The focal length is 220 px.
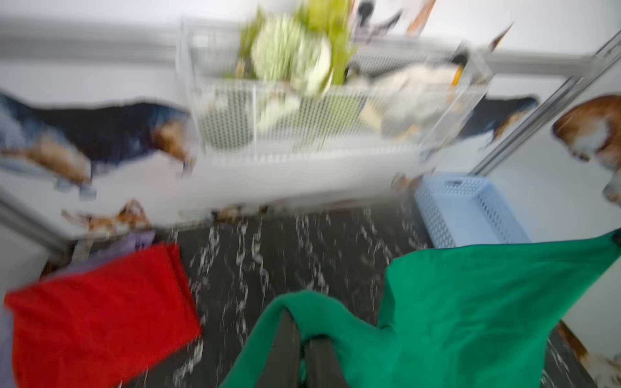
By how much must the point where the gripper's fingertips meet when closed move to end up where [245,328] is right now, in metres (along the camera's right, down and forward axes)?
(-0.124, 0.224, 0.364)

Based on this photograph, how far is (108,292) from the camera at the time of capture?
1.298ft

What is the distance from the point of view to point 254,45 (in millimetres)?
223

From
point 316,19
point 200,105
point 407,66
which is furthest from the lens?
point 407,66

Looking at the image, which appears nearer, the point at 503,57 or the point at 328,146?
the point at 328,146

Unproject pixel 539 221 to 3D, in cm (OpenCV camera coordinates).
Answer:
(66.3, 8.5, 60.8)

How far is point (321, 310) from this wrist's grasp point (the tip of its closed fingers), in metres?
0.019

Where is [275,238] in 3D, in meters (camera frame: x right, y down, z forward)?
(-0.076, 0.124, 0.582)

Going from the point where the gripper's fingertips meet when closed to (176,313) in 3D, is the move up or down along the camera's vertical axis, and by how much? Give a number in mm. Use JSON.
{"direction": "down", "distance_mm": 174}

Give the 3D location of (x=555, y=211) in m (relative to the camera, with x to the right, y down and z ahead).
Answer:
(0.670, 0.054, 0.576)

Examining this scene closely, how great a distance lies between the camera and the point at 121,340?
0.379 metres

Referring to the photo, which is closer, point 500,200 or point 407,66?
point 407,66

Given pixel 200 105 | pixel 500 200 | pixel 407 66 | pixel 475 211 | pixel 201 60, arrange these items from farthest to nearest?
pixel 475 211 → pixel 500 200 → pixel 407 66 → pixel 201 60 → pixel 200 105

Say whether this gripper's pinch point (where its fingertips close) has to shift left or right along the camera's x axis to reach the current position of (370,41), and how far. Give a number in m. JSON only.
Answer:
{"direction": "right", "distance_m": 0.098}

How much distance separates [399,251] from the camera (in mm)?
614

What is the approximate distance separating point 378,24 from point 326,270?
48.4cm

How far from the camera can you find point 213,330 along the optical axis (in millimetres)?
449

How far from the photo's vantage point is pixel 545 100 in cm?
55.5

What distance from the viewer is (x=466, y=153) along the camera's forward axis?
0.650 meters

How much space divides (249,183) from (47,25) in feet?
1.161

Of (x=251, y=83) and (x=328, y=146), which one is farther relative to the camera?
(x=328, y=146)

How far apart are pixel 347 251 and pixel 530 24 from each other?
0.558m

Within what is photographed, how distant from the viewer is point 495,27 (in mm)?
374

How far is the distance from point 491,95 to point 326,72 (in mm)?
516

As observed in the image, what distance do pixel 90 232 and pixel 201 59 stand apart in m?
0.507

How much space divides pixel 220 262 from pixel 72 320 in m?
0.251

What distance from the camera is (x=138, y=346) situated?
0.383m
